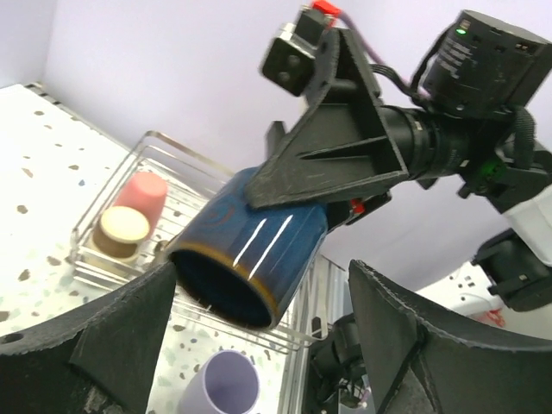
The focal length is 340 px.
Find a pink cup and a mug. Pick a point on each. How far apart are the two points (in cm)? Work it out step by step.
Pink cup: pixel (144, 191), depth ≈ 49.3 cm
Mug: pixel (242, 259), depth ≈ 14.6 cm
Difference in the image plane ≈ 19.1 cm
Depth difference = 49.3 - 14.6 = 34.7 cm
Total distance = sqrt(difference in the image plane^2 + depth difference^2) = sqrt(19.1^2 + 34.7^2) = 39.6 cm
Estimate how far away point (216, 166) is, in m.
0.69
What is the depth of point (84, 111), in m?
0.75
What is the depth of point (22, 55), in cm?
63.8
